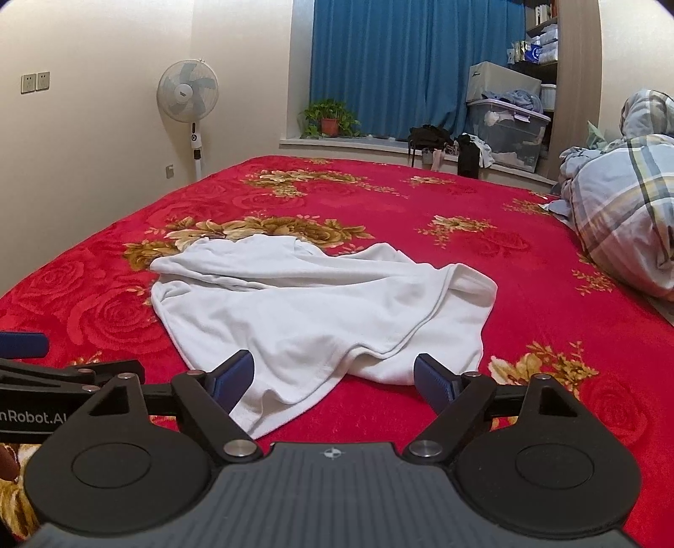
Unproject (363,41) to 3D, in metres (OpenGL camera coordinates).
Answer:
(0.251, 2.004, -2.061)

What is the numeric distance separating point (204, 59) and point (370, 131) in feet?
4.85

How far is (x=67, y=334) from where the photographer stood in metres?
0.32

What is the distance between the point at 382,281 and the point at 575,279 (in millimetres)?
543

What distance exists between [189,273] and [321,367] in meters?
0.26

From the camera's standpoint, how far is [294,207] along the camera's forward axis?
0.82m

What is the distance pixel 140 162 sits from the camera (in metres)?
1.62

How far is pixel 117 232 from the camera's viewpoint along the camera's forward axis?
625 millimetres

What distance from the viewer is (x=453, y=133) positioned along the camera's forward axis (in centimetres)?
231.4

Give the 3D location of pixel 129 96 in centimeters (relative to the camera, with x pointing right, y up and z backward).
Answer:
(-121.9, 111.5, -135.4)

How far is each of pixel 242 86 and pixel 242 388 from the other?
7.367 ft

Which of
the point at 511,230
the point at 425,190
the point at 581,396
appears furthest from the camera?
the point at 425,190

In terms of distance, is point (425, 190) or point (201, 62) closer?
point (425, 190)

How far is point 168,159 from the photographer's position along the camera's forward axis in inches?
74.69

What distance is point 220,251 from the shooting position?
0.50 metres

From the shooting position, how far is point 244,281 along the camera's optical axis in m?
0.44

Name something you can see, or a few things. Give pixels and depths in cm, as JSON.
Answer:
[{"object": "bed", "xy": [547, 269], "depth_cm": 62.0}]

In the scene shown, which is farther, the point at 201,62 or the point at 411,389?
the point at 201,62
